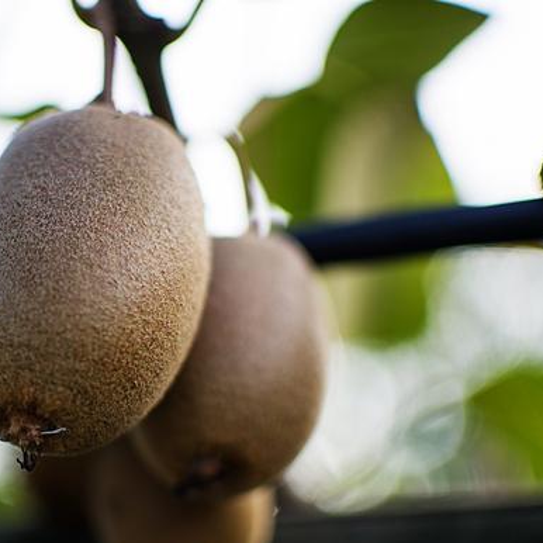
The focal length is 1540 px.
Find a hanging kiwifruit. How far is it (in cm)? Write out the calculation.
Location: (78, 280)
Endpoints: (27, 466), (123, 114)
Span in the image = √((123 - 27)² + (466 - 114)²) = 365 px
Physical span ≈ 7.0 cm
Depth = focal length × physical span / span in the image = 1540 × 7.0 / 365 = 29.5 cm
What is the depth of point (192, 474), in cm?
32.8
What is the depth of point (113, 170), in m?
0.304
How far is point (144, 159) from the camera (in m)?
0.308
